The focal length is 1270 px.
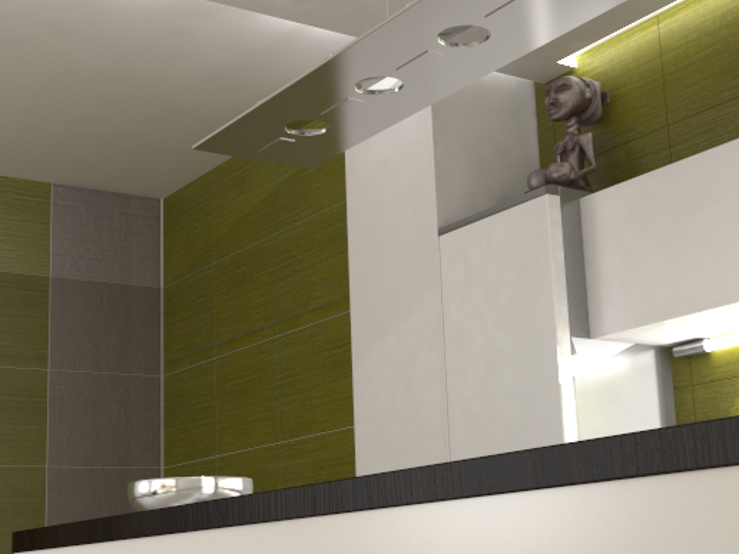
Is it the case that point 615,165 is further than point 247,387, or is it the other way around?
point 247,387

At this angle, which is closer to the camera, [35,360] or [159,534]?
[159,534]

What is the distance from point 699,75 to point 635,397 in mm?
1019

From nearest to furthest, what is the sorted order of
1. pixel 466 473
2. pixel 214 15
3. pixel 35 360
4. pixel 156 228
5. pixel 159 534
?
pixel 466 473
pixel 159 534
pixel 214 15
pixel 35 360
pixel 156 228

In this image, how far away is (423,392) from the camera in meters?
4.14

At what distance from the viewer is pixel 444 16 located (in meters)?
2.35

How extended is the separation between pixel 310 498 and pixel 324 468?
2.53 metres

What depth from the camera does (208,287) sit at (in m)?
5.52

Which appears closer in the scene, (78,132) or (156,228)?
(78,132)

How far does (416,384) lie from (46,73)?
1702mm

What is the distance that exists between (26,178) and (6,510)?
4.72ft

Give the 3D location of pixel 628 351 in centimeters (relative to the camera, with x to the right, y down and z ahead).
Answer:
(78, 22, 378)

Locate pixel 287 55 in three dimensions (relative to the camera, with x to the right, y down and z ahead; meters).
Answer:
(-0.28, -0.77, 4.42)

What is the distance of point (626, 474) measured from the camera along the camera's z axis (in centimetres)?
150

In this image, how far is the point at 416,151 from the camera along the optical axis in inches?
170

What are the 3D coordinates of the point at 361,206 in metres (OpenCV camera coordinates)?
(-0.03, -0.25, 4.56)

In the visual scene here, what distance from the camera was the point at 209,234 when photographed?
5.56 meters

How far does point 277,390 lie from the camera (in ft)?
16.2

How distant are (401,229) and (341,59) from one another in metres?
1.83

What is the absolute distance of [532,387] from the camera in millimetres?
3699

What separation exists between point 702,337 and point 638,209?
461 millimetres

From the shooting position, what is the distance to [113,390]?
567 cm

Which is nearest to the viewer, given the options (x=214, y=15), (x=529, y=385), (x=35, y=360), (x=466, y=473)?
(x=466, y=473)
